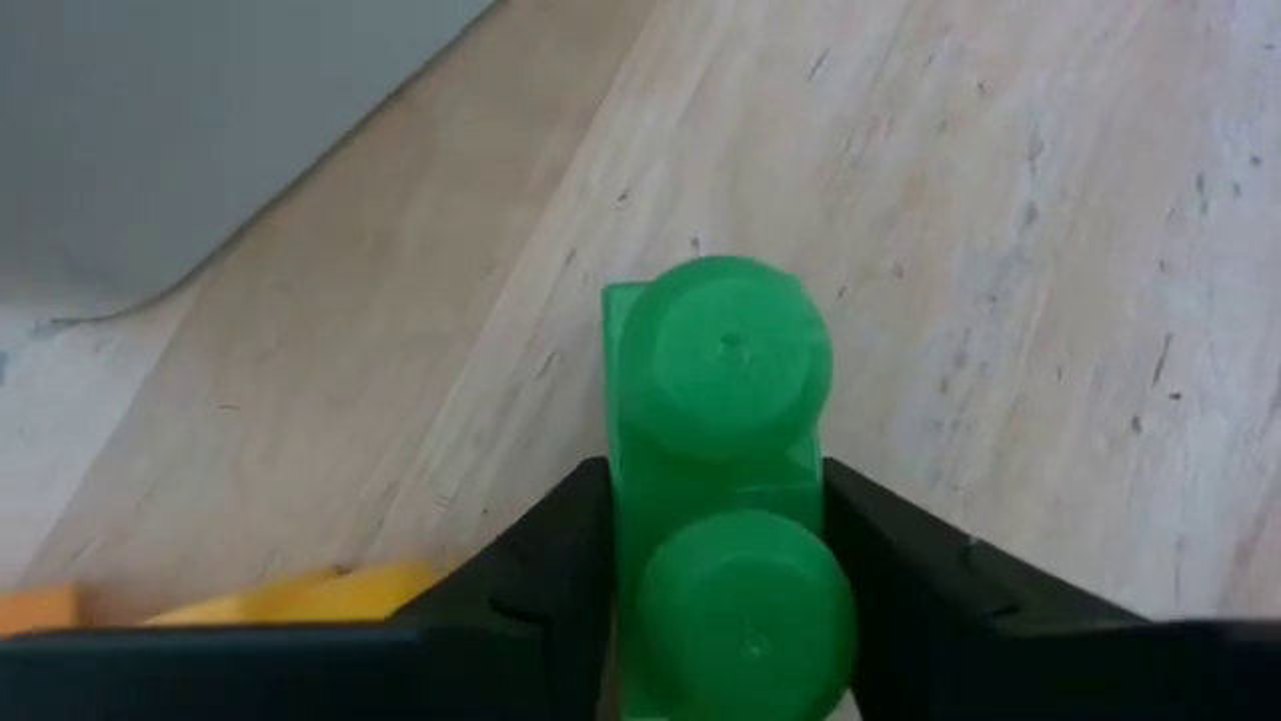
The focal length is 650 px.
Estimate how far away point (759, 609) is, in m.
0.07
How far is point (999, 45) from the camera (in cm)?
13.1
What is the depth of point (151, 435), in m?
0.11
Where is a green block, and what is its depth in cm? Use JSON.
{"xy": [735, 603], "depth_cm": 7.3}
